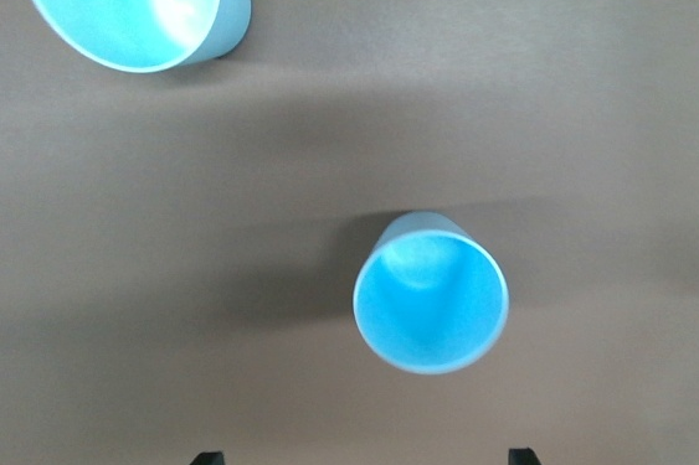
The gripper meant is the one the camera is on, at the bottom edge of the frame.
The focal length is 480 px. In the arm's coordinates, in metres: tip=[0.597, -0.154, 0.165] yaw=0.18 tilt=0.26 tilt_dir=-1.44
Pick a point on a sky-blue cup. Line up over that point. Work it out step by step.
Sky-blue cup: at (431, 290)
Spot straight below the gripper: (383, 285)
Offset right in the picture: about 0.032 m
Offset up in the picture: about -0.011 m
Picture right, in the arm's axes = (cos(yaw), sin(yaw)) = (cos(0.18), sin(0.18)) = (0.984, 0.179)
Picture up, in the arm's axes = (-sin(yaw), cos(yaw)) = (-0.179, 0.984)
Move = offset right * picture right + offset up * picture up = 0.032 * (0.984, 0.179) + (-0.011) * (-0.179, 0.984) = (0.033, -0.005) m
New position = tip + move = (0.597, -0.154) + (0.033, -0.005) = (0.630, -0.159) m
Distance to move = sqrt(0.033^2 + (-0.005)^2) = 0.033 m
Already lined up (within 0.02 m)? 0.033 >= 0.02, so no
